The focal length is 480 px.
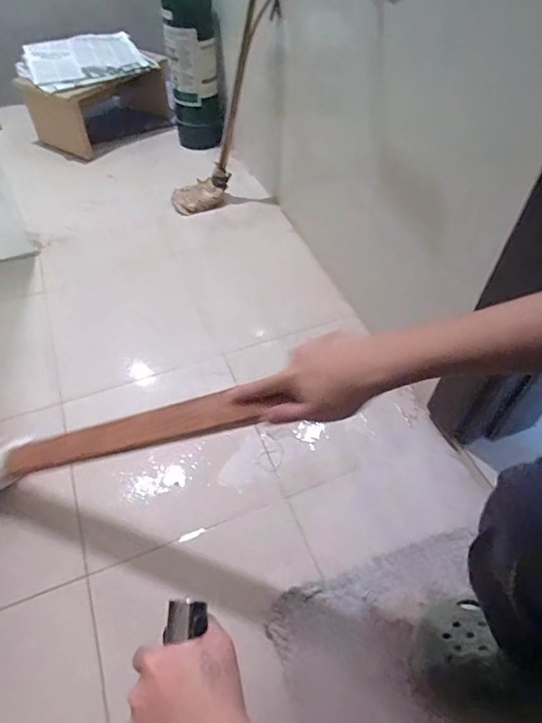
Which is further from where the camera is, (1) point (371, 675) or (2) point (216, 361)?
(2) point (216, 361)

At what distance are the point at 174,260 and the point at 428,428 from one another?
1.975 feet

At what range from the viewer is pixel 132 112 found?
157.8cm

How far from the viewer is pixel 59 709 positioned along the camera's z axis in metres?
0.60

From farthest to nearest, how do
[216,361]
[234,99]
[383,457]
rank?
[234,99]
[216,361]
[383,457]

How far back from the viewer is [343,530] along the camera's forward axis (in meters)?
0.72

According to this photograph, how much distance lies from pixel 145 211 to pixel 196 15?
548mm

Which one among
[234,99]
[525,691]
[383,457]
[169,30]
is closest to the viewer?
[525,691]

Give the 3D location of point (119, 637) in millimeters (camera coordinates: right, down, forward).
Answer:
(-195, 353, 629)

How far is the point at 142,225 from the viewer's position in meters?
1.14

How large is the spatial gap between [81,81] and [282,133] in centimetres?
63.3

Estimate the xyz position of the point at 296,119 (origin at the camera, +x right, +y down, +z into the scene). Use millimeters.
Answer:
(61, -591, 1141)

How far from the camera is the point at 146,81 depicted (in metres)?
1.49

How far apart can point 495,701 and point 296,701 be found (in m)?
0.23

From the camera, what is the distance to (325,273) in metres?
1.04

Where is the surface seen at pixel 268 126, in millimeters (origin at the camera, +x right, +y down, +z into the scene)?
(-7, -583, 1156)

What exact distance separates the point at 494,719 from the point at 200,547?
0.41m

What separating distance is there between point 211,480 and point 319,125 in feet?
2.96

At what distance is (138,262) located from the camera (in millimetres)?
1053

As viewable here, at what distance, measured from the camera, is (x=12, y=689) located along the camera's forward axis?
0.61 metres

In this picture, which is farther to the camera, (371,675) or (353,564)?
(353,564)

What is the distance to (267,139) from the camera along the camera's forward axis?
1.19 meters

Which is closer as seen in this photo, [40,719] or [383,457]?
[40,719]
